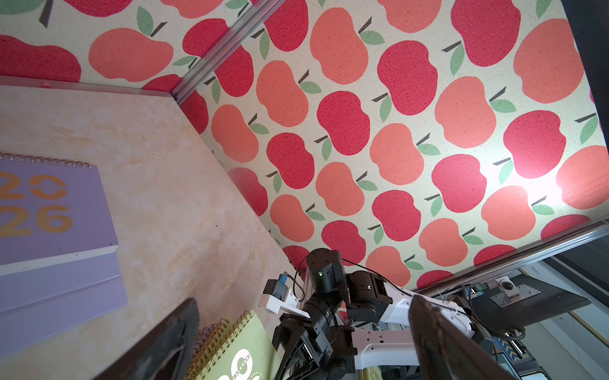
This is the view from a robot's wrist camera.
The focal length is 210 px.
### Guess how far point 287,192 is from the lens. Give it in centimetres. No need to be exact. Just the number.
75

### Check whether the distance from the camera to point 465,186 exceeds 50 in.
no

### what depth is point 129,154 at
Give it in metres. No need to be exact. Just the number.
0.42

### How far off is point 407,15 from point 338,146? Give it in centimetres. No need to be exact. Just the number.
36

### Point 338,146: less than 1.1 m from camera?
yes

